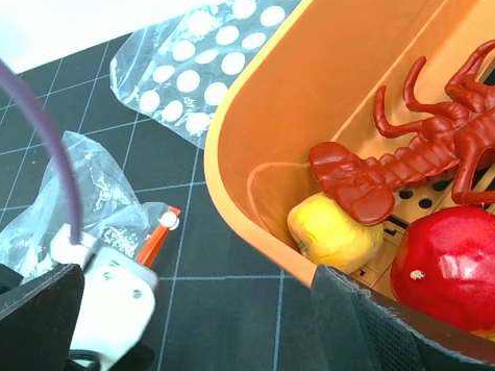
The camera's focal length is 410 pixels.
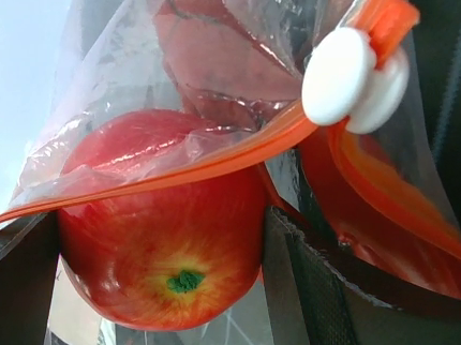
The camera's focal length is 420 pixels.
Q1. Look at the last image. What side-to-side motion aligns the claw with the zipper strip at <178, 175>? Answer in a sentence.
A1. The lateral move that lines the hand up with the zipper strip at <178, 175> is 0.5 centimeters to the right.

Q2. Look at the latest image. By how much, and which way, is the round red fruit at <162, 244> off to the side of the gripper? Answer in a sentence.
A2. Relative to the jaws, the side-to-side position of the round red fruit at <162, 244> is 0.1 centimeters to the right.

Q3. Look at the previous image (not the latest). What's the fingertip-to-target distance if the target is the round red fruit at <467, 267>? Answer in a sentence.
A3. The gap from the gripper tips to the round red fruit at <467, 267> is around 15.1 centimeters.

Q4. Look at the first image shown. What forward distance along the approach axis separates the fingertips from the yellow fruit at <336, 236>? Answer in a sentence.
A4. Counting only the direction the gripper points, the yellow fruit at <336, 236> is ahead of the jaw tips by 8.4 centimeters.

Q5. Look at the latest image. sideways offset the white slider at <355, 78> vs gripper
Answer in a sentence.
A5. The arm's lateral step to align the jaws with the white slider at <355, 78> is 4.2 centimeters to the right.

